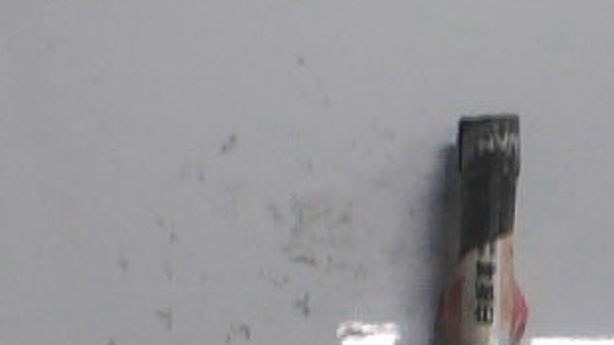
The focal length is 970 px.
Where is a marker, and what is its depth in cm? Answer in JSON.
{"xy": [484, 286], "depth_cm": 32.7}
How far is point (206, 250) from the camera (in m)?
0.360
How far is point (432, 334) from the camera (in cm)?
35.4
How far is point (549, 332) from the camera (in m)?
0.359
